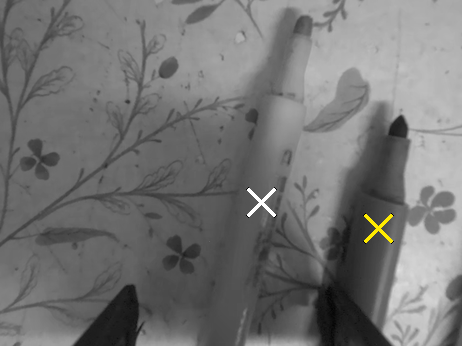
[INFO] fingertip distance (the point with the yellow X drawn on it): 5 cm
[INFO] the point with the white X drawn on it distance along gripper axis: 1 cm
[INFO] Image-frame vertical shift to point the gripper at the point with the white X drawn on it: Up
